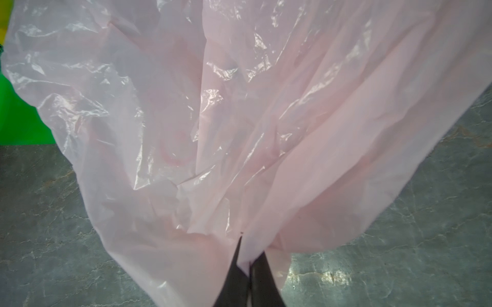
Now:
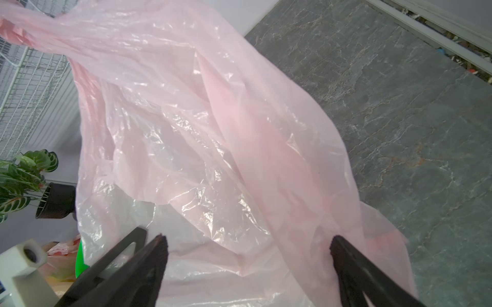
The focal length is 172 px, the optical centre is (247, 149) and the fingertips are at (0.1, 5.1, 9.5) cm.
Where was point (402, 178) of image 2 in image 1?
[459, 156]
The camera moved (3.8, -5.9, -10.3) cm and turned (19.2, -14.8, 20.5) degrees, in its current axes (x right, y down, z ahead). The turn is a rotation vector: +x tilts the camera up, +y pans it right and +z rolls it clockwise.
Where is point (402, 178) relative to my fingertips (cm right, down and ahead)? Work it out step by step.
Same point in image 1: (459, 156)
Lens distortion: small
With the camera's turn undone = (459, 156) rotated by (-19.2, 14.8, -20.5) degrees = (616, 107)
Shift in x = 616 - 402 = 214 px
Pixels from centre = 616 - 247 = 369 px
Depth = (focal length · move right - pixels from centre · move ahead) / shift = (172 · 3.8 - 369 · (-10.3)) / 214 = (653.6 - (-3800.7)) / 214 = 4454.3 / 214 = 20.8 cm
Right of the camera ≈ 18.8 cm
Down from the camera ≈ 3.3 cm
Offset = (right, down, depth) - fingertips = (18.8, 3.3, 20.8) - (0.1, 5.1, 9.5) = (18.7, -1.8, 11.3) cm
Would the fingertips close on that exact spot? no
